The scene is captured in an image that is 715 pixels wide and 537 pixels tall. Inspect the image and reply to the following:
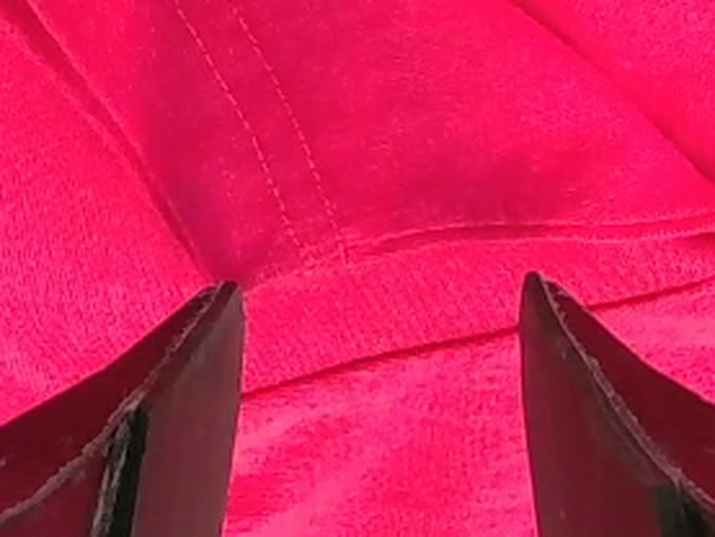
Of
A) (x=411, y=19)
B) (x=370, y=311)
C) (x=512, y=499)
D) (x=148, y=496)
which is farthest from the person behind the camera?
(x=512, y=499)

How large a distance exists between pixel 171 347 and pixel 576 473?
0.152 feet

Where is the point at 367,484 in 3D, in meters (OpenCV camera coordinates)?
(0.002, 0.039, 0.191)

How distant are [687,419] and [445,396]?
8.9 centimetres

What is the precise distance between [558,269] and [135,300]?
0.069 metres

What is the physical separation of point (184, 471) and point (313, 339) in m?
0.065

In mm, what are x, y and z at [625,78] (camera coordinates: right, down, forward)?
(39, -28, 146)

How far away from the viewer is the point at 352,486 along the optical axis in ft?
0.626

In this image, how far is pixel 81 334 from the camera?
169 millimetres

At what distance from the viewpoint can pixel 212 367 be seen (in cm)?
12.4

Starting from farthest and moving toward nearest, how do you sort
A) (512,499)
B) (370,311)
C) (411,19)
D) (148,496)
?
(512,499) → (370,311) → (411,19) → (148,496)

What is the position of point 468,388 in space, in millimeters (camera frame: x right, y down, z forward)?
(20, 21, 180)

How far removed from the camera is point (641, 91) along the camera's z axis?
0.147 metres

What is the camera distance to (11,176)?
151 mm

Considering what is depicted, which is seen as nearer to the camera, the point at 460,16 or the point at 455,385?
the point at 460,16

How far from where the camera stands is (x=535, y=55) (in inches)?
5.60

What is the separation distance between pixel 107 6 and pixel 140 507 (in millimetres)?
72

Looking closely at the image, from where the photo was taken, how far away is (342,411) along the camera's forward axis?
0.180 metres

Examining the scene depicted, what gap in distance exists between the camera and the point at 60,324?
0.548ft

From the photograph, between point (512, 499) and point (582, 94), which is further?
point (512, 499)

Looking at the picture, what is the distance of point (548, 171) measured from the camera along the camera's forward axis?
15.3 cm

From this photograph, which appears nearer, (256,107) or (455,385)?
(256,107)

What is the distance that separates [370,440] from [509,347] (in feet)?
0.100
